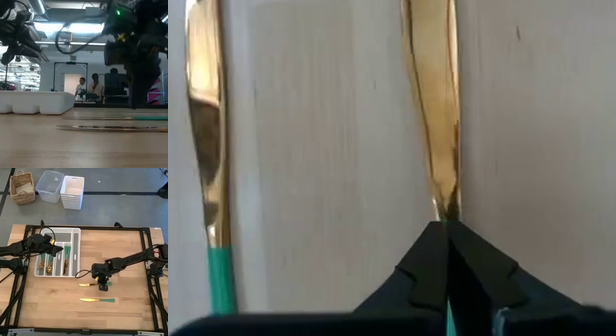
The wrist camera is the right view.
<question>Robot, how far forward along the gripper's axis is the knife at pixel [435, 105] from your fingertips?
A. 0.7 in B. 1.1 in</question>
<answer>B.</answer>
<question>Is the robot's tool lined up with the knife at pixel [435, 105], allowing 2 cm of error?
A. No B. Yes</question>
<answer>A.</answer>
